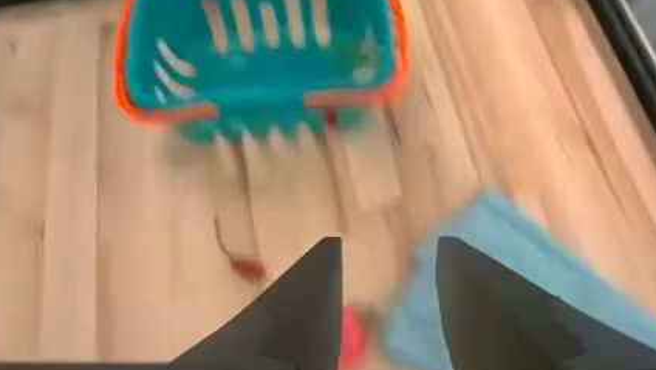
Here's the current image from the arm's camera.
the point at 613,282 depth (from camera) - 41.1 centimeters
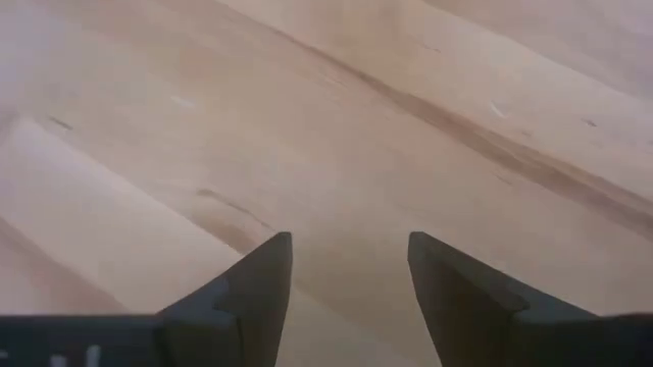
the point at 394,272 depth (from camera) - 12.8 centimeters
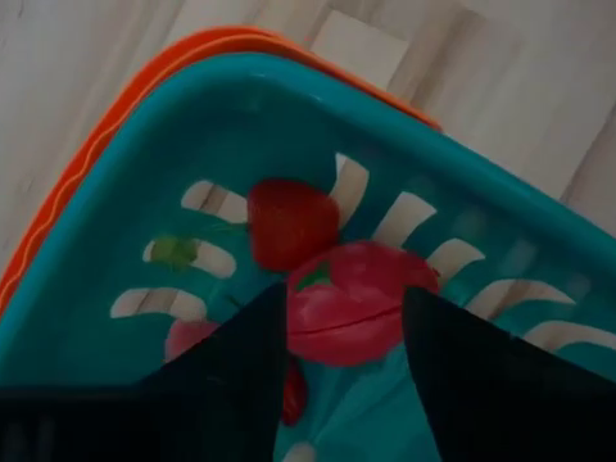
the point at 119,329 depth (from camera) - 16.9 centimeters
